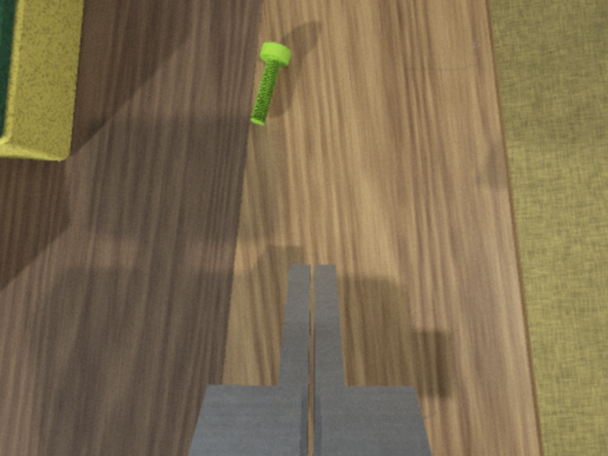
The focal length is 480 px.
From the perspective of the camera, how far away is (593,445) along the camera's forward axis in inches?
33.26

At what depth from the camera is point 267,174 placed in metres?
0.161

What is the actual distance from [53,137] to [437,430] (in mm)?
155

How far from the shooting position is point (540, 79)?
0.889 m

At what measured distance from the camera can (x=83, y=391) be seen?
16.8 centimetres

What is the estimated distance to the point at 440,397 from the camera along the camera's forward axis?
148mm

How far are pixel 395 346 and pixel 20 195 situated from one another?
0.141m

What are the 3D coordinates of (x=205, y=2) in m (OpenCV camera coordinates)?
(-0.034, -0.077, 0.167)

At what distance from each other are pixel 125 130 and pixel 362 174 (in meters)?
0.084

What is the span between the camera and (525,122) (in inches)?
35.04

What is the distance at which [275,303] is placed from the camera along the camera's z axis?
0.520 feet

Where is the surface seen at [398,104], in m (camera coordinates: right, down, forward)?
(0.031, -0.040, 0.155)

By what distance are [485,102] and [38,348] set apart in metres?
0.172

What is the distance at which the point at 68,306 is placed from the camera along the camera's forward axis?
17.1 cm
